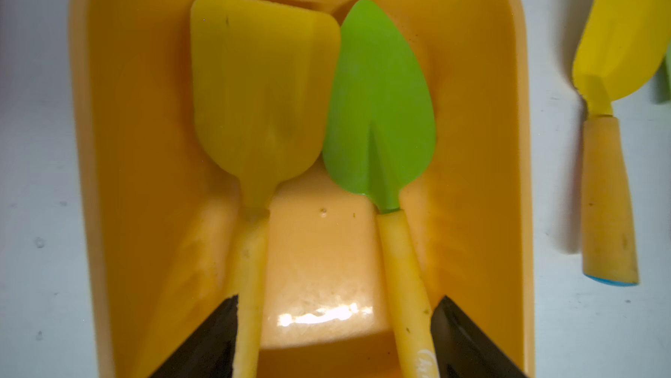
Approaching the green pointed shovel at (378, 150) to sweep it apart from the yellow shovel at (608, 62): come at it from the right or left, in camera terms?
Right
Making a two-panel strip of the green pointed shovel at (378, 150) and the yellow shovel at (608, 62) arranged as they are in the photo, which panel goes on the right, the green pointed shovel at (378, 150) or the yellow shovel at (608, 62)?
The yellow shovel
